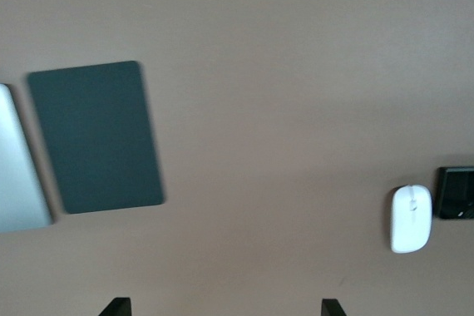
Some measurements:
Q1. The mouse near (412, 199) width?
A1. Approx. 6 centimetres.

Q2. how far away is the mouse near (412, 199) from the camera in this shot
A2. Approx. 48 centimetres.

